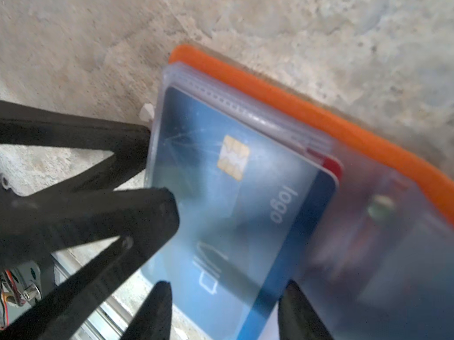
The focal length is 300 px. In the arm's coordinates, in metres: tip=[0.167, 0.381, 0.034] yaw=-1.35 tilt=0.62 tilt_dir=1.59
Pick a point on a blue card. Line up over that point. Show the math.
Blue card: at (237, 210)
Going straight down, the gripper lands at: (227, 284)
Gap right in the picture ~ 0.003 m
Gap up in the picture ~ 0.028 m
Picture right, in the arm's axes = (cos(yaw), sin(yaw)) = (cos(-1.35), sin(-1.35)) = (0.219, -0.976)
Picture up, in the arm's axes = (-sin(yaw), cos(yaw)) = (0.976, 0.219)
Move = gap right * picture right + gap up * picture up = 0.003 * (0.219, -0.976) + 0.028 * (0.976, 0.219) = (0.028, 0.003) m
Goal = tip + move = (0.167, 0.381) + (0.028, 0.003) = (0.195, 0.384) m
Distance to move = sqrt(0.028**2 + 0.003**2) = 0.028 m
Lined up before the move (within 0.02 m)? 0.028 >= 0.02, so no
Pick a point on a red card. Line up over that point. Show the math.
Red card: at (335, 166)
Going straight down, the gripper lands at: (227, 284)
Gap right in the picture ~ 0.028 m
Gap up in the picture ~ 0.047 m
Picture right, in the arm's axes = (cos(yaw), sin(yaw)) = (cos(-1.35), sin(-1.35)) = (0.219, -0.976)
Picture up, in the arm's axes = (-sin(yaw), cos(yaw)) = (0.976, 0.219)
Move = gap right * picture right + gap up * picture up = 0.028 * (0.219, -0.976) + 0.047 * (0.976, 0.219) = (0.052, -0.017) m
Goal = tip + move = (0.167, 0.381) + (0.052, -0.017) = (0.219, 0.364) m
Distance to move = sqrt(0.052**2 + (-0.017)**2) = 0.055 m
Lined up before the move (within 0.02 m)? 0.055 >= 0.02, so no
